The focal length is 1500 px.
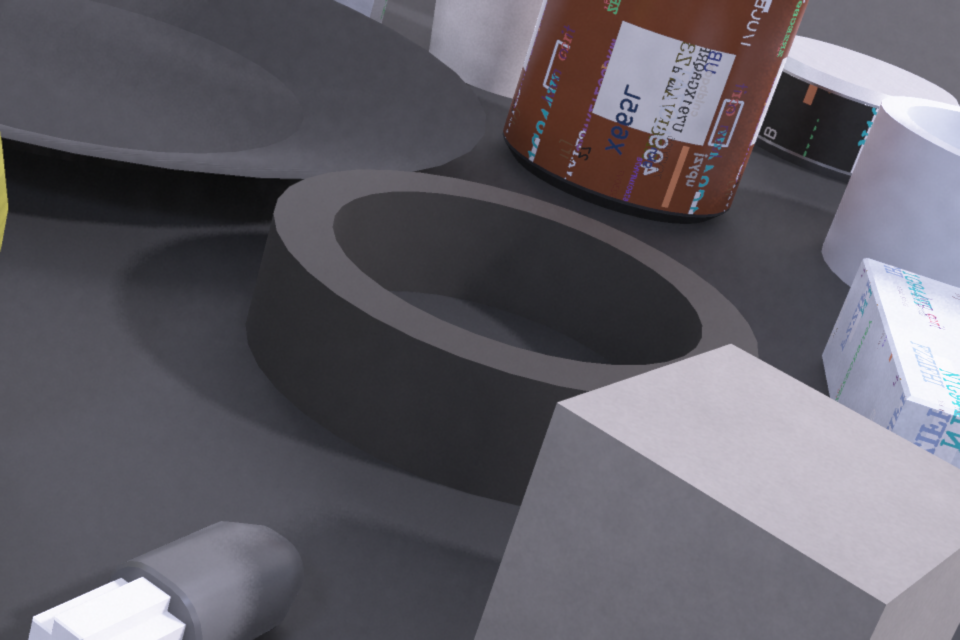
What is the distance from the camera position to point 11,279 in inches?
11.13

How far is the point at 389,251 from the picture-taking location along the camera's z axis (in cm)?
32.5

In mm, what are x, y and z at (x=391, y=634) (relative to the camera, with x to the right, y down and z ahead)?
(-13, 45, 216)

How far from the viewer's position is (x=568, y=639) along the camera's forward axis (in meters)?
0.193

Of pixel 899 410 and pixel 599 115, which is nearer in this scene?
pixel 899 410

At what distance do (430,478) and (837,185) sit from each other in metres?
0.324

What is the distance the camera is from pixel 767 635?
0.576ft

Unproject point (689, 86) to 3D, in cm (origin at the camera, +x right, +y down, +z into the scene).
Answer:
(5.8, -6.5, 41.6)

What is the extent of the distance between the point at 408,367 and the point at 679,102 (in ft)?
0.623

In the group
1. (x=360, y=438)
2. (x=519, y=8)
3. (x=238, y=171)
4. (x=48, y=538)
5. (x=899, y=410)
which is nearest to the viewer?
(x=48, y=538)

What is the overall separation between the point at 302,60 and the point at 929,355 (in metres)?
0.223

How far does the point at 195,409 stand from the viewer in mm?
258

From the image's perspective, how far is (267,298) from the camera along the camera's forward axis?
0.279 metres

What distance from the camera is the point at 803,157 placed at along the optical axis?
1.792 ft

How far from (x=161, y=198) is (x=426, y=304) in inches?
2.62

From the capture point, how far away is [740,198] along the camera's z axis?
0.487 m

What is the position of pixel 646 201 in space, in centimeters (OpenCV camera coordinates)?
(4.8, -3.4, 42.9)

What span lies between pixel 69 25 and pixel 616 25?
0.156 meters

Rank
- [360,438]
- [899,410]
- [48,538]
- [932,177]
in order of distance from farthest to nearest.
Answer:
[932,177] > [899,410] > [360,438] > [48,538]

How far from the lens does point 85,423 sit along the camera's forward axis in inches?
9.59

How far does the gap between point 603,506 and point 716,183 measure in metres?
0.262

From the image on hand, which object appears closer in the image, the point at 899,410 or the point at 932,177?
the point at 899,410
